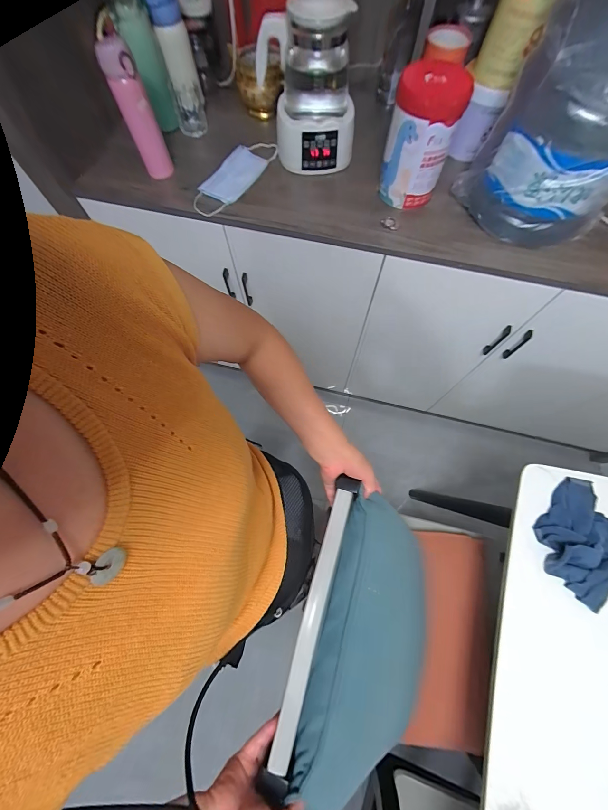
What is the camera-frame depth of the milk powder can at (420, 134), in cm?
62.9
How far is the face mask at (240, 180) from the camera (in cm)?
72.8
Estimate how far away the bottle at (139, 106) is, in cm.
62.5
